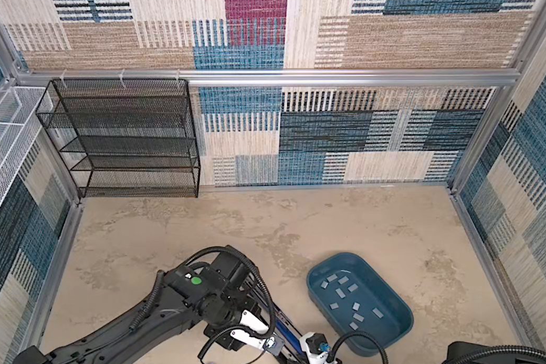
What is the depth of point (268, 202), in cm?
120.4
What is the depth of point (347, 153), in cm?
119.1
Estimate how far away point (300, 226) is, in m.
1.156
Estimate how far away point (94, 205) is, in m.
1.216
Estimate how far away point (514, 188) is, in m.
1.005
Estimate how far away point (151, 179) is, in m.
1.238
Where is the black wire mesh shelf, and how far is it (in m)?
(118, 137), 1.123 m
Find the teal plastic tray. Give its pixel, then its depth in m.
(355, 296), 0.993 m
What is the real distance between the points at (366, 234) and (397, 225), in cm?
9.9
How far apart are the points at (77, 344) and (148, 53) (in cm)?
71.4
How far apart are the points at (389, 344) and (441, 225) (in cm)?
44.6
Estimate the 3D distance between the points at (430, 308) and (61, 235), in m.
1.045
